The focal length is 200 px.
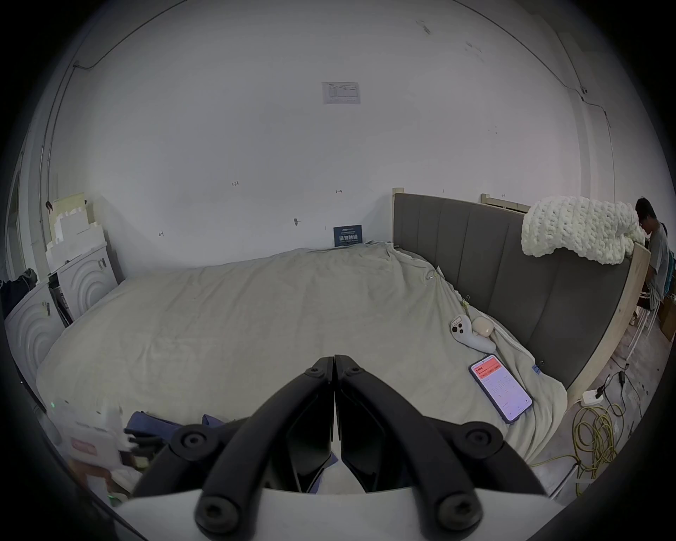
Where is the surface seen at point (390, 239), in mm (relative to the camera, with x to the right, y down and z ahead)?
(350, -211, 1302)

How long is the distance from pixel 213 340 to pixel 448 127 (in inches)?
69.32

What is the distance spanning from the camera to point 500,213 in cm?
39.7

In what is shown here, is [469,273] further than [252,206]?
No

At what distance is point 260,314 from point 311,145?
3.153 ft

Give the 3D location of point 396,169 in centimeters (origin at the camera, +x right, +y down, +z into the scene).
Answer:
(36.9, -64.5, 113.0)

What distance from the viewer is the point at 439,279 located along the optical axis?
64.7 cm

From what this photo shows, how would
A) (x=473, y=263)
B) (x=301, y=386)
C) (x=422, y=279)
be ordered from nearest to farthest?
(x=301, y=386)
(x=473, y=263)
(x=422, y=279)

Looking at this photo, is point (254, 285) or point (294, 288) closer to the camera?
point (294, 288)

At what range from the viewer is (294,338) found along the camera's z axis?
50.0cm

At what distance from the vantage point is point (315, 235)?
4.007 ft

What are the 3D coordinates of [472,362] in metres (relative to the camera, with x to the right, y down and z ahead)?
(0.304, 0.208, 0.358)

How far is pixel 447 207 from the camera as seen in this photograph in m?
0.624

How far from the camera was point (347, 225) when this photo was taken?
1.229m

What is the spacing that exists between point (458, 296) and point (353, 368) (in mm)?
583

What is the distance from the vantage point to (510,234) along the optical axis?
367 mm

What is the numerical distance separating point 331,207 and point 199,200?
83.9 cm

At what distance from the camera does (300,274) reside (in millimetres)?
858

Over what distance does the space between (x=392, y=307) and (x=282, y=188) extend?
91.9cm

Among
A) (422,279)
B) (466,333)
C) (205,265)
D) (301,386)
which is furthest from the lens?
(205,265)

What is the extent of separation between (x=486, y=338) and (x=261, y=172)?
4.146 feet

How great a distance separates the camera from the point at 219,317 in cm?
58.9
